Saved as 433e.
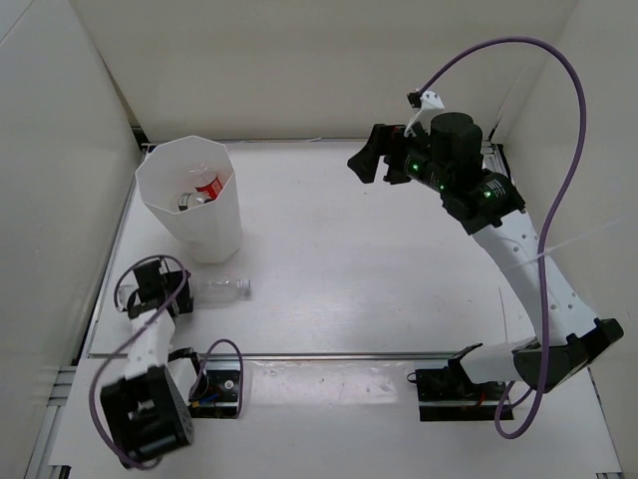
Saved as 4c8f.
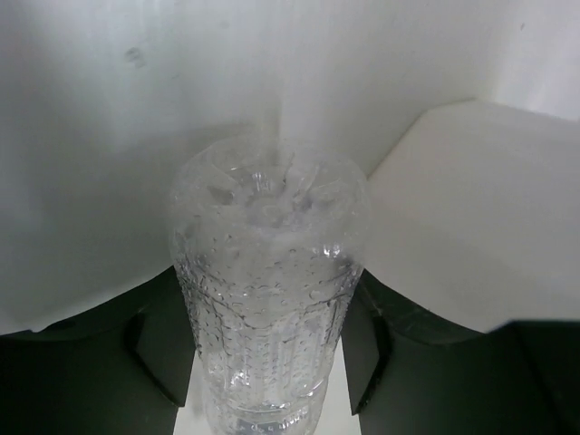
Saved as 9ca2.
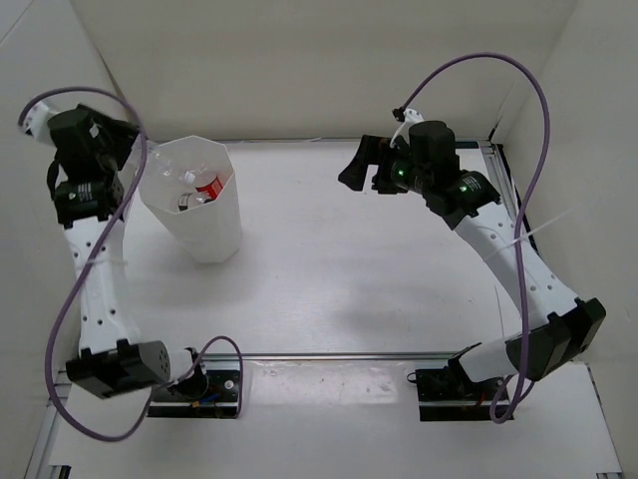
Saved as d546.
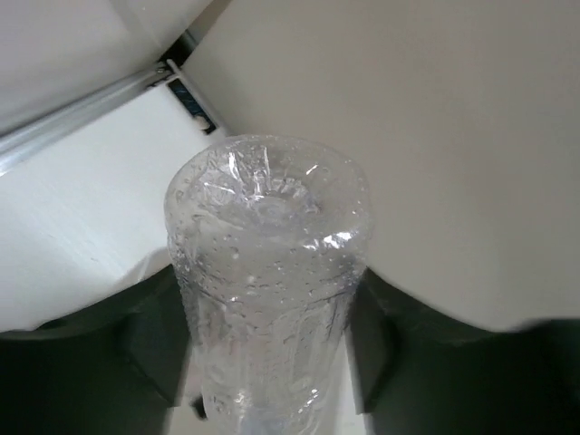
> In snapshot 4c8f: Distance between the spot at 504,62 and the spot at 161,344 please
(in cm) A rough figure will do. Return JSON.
{"estimate_cm": 27}
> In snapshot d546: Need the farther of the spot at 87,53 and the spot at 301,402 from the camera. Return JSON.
{"estimate": "spot at 87,53"}
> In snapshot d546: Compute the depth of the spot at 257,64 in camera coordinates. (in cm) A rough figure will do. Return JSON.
{"estimate_cm": 57}
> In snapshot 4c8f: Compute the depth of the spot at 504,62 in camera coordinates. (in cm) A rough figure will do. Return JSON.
{"estimate_cm": 23}
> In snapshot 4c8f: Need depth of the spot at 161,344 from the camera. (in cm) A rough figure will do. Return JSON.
{"estimate_cm": 10}
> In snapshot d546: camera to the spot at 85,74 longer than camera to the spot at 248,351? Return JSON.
{"estimate": true}
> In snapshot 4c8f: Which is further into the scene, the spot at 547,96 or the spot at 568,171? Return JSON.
{"estimate": "spot at 547,96"}
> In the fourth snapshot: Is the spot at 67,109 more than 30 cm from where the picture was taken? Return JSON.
{"estimate": true}
